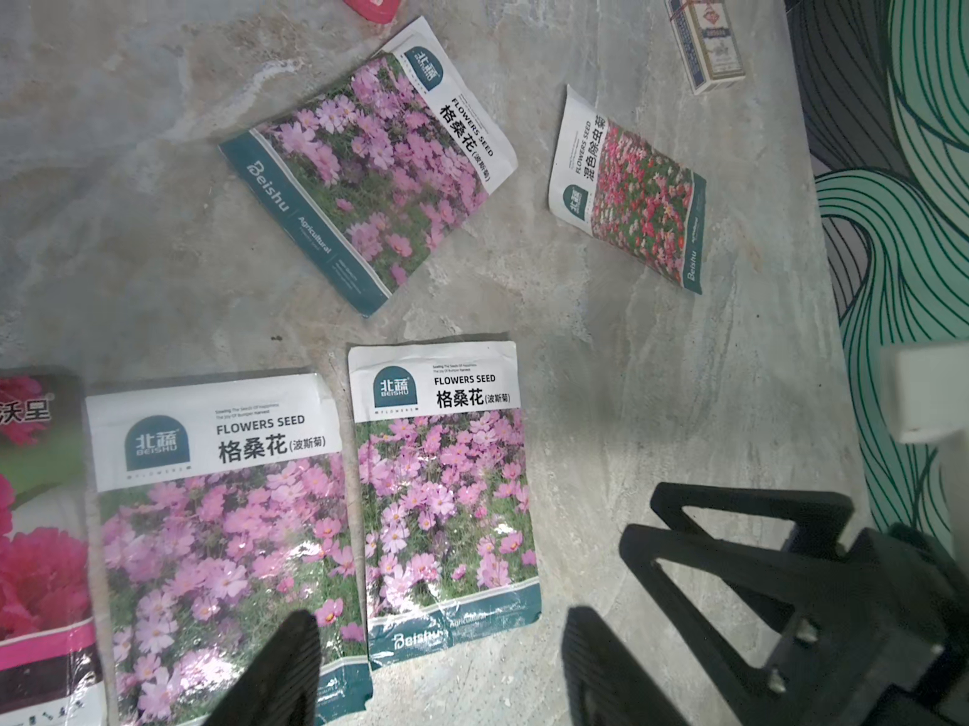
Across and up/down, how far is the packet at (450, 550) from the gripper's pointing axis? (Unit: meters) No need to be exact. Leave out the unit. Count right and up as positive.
0.01, -0.12
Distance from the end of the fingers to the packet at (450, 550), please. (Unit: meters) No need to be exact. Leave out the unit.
0.17
